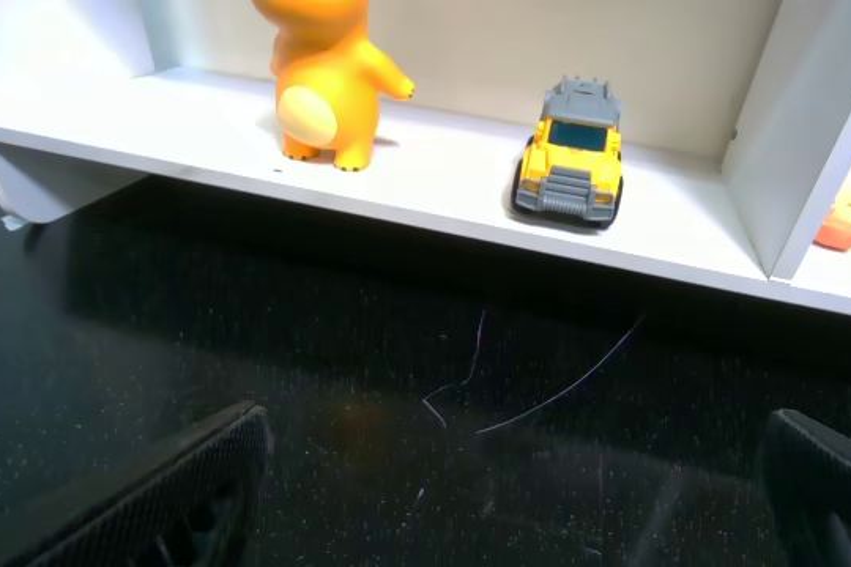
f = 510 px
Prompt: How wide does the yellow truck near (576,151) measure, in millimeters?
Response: About 54 mm across.

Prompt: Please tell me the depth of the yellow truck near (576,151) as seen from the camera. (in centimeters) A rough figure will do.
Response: 29 cm from the camera.

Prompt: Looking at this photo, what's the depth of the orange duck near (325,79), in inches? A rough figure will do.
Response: It's roughly 12 in from the lens.

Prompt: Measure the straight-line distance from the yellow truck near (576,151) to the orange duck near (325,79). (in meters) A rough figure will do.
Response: That's roughly 0.16 m.

